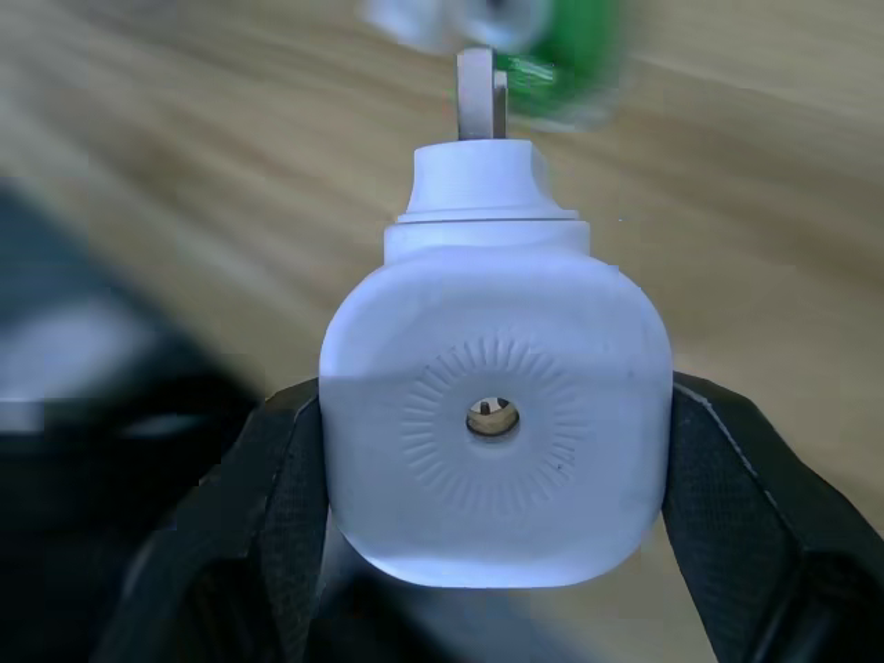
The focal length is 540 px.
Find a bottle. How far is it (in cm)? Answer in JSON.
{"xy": [495, 366], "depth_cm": 8.3}
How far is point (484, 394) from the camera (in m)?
0.084
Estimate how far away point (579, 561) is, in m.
0.088
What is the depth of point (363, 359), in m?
0.082
